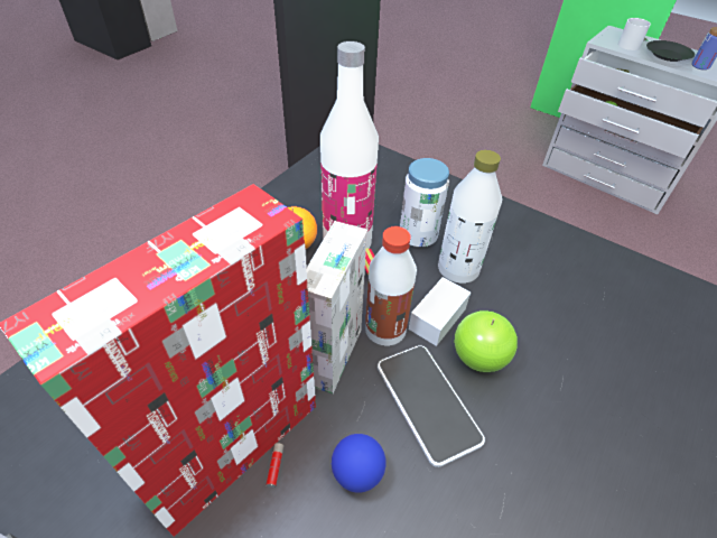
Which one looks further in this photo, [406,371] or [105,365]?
[406,371]

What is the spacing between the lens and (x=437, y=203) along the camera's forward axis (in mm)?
703

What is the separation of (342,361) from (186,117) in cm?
238.7

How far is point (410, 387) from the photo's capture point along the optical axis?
593mm

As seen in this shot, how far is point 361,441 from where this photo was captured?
49.8 centimetres

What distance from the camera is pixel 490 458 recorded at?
1.788ft

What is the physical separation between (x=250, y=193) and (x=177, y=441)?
207mm

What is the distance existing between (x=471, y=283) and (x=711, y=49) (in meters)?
1.73

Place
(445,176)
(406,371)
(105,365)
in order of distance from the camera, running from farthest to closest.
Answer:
(445,176) → (406,371) → (105,365)

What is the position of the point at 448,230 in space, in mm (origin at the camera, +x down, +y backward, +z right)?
(-53, -675, 124)

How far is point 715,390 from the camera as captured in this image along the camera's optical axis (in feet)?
2.01

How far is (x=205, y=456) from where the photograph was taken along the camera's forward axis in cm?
44.4

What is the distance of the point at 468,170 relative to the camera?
2.36 metres

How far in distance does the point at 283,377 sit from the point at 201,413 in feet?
0.31

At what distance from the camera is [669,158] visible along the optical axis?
2.01 metres

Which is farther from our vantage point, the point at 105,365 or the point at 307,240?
the point at 307,240

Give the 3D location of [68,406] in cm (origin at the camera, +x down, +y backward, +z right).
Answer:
(8.1, -28.9, -17.0)

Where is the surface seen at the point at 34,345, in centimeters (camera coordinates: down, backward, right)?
(4.4, -28.2, -18.6)

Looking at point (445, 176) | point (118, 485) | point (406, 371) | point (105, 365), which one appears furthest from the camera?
point (445, 176)

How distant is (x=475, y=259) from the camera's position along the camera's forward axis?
0.69 metres

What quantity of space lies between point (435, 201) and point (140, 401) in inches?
18.96

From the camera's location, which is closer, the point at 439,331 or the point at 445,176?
the point at 439,331

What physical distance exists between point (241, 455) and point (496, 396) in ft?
1.00
